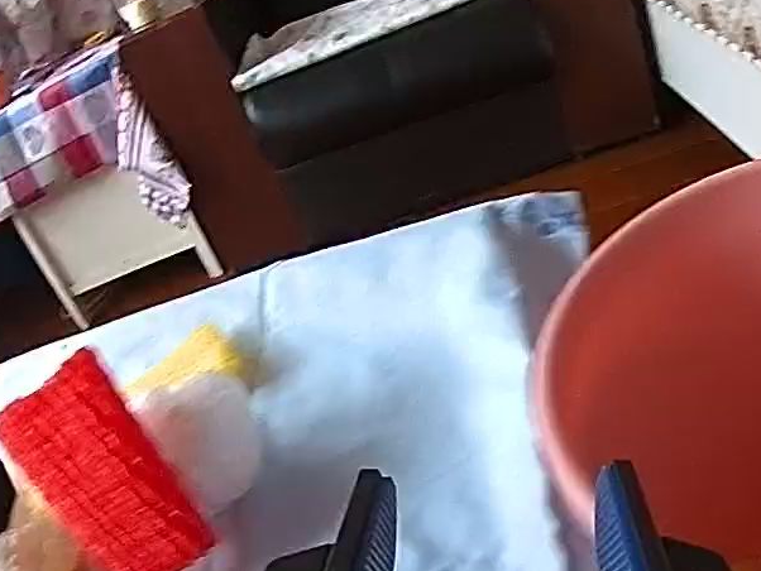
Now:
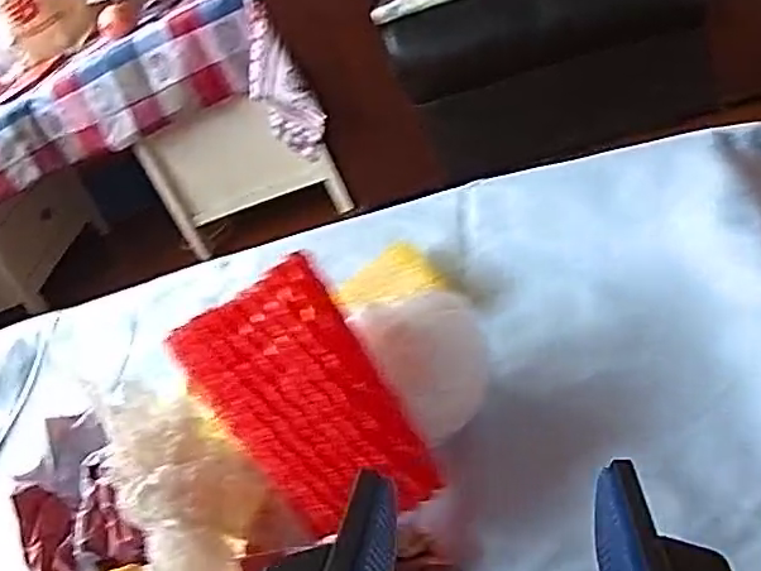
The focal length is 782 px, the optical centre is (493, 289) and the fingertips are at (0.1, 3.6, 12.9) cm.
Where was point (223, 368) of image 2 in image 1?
[32, 447]
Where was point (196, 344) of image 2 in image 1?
[11, 427]
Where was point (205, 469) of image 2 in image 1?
[27, 534]
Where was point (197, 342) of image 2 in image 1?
[11, 426]
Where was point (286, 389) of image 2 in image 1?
[81, 465]
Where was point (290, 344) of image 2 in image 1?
[79, 426]
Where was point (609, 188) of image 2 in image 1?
[388, 266]
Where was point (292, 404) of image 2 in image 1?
[87, 478]
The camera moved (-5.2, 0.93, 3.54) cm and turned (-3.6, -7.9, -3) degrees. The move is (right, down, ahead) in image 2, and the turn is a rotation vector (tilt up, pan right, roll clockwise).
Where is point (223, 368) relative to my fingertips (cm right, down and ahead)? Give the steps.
Match in image 1: (32, 447)
Lens distortion: too large to triangulate
Estimated depth ≈ 24.0 cm
Right of the camera ≈ -8.7 cm
Down from the camera ≈ 2.5 cm
Offset = (right, down, depth) - fingertips = (-8.7, 2.5, 24.0) - (0.1, 3.6, 12.9) = (-8.8, -1.1, 11.1) cm
Would closing now pinch that exact spot? no
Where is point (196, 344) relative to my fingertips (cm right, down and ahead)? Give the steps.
Match in image 1: (11, 427)
Lens distortion: too large to triangulate
Estimated depth ≈ 24.0 cm
Right of the camera ≈ -9.6 cm
Down from the camera ≈ 1.8 cm
Offset = (right, down, depth) - fingertips = (-9.6, 1.8, 24.0) - (0.1, 3.6, 12.9) = (-9.7, -1.8, 11.1) cm
Would closing now pinch that exact spot? no
